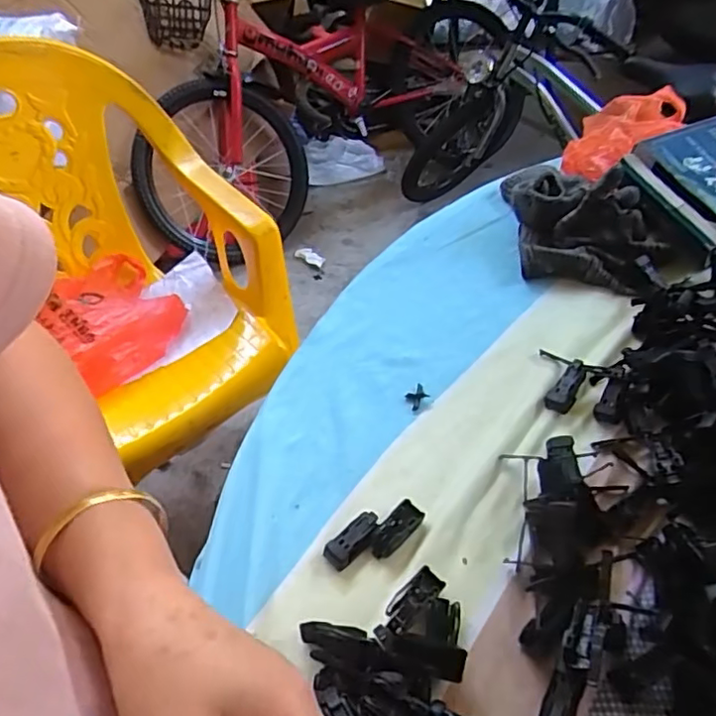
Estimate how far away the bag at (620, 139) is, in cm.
69.6
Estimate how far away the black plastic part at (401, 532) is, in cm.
46.5
